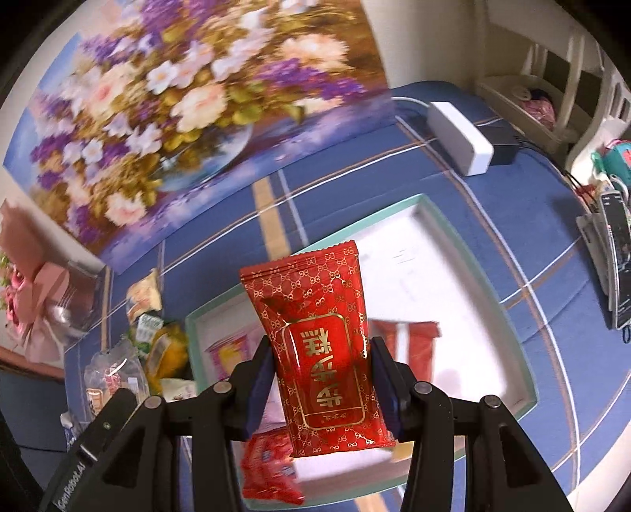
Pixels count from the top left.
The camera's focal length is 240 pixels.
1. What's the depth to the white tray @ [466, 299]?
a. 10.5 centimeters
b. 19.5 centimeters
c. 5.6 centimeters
b
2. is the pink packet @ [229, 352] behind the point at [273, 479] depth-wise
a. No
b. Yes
b
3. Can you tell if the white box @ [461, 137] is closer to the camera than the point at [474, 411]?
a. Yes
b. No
b
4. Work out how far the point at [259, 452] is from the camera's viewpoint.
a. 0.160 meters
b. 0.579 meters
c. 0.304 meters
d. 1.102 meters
a
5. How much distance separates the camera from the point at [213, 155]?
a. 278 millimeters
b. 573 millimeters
a
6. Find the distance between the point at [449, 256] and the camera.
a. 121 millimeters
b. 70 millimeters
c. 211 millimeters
c
